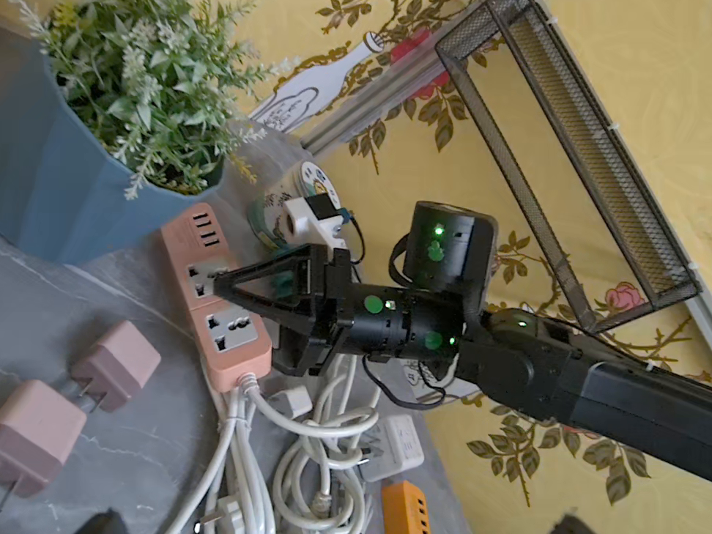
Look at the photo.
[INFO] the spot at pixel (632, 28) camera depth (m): 0.710
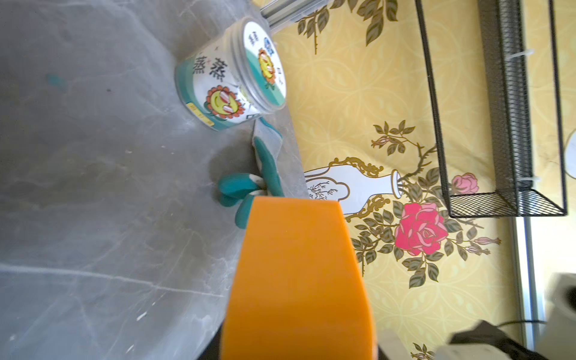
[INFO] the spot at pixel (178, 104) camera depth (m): 0.202
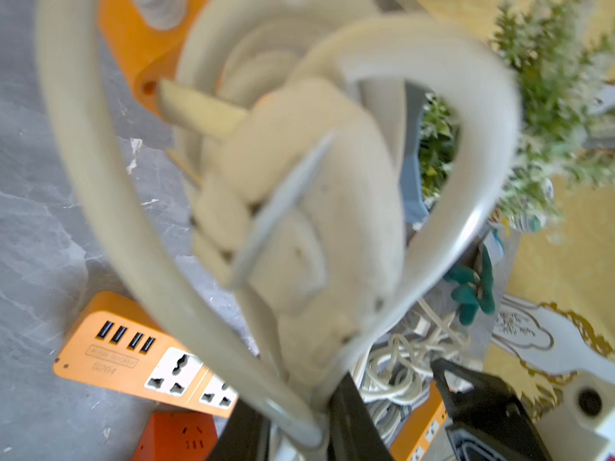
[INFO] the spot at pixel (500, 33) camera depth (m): 0.155
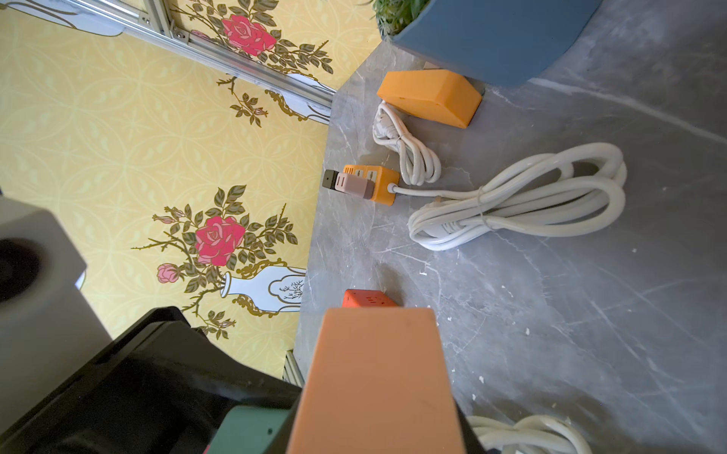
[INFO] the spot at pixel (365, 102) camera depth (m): 0.519
